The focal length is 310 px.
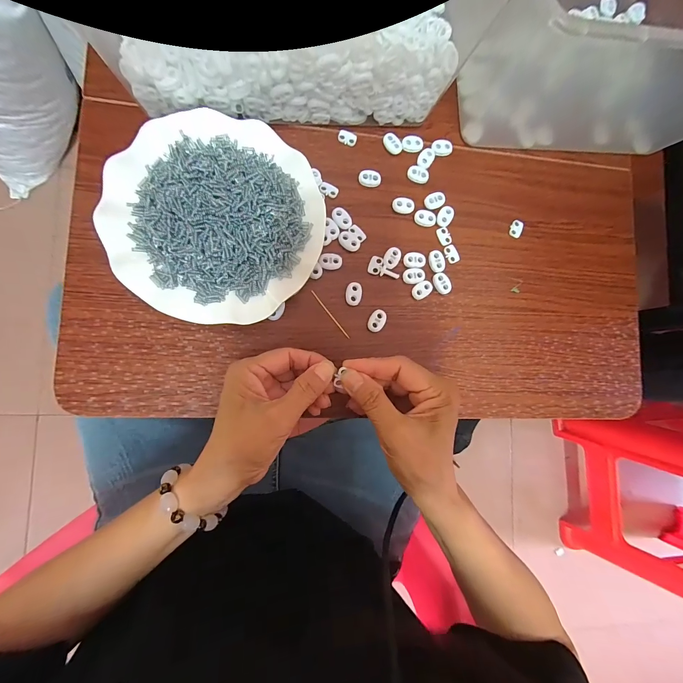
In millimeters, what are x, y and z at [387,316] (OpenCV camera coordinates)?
(46, -25, 313)

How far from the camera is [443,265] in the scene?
1.051 ft

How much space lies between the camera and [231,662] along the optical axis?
281 mm

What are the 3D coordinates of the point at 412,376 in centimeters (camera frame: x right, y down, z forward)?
(5.4, 2.7, 23.8)

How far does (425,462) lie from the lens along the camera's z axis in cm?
22.8

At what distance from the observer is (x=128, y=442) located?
374 millimetres

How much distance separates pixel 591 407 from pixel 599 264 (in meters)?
0.16

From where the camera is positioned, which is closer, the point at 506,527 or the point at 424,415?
the point at 424,415

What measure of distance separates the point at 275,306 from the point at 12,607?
271 mm

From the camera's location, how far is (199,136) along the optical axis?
285mm

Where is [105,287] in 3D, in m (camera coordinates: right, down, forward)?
(-0.212, -0.049, 0.283)

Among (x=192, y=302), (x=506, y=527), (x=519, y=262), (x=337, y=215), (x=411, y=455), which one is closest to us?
(x=411, y=455)

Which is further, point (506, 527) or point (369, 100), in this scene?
point (506, 527)

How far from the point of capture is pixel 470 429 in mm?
803

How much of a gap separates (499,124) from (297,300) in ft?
0.96

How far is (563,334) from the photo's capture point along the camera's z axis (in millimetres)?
345

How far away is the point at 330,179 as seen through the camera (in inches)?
12.56

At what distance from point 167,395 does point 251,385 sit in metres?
0.10

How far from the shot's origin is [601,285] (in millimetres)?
353

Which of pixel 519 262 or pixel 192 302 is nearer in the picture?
pixel 192 302

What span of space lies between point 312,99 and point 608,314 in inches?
15.14

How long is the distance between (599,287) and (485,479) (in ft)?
2.43

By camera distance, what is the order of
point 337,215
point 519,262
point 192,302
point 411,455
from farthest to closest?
point 519,262
point 337,215
point 192,302
point 411,455
